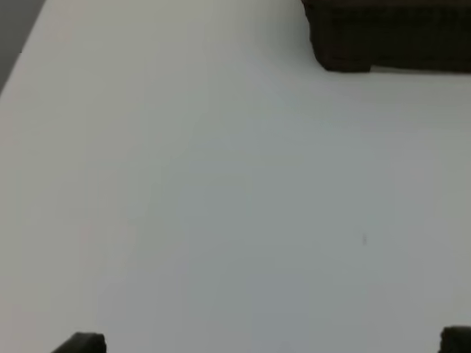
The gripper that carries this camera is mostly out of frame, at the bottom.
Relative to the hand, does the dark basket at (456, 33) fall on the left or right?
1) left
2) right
2
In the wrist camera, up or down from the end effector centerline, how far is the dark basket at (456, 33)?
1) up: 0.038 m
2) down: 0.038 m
1
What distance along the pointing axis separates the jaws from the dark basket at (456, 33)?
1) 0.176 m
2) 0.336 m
2
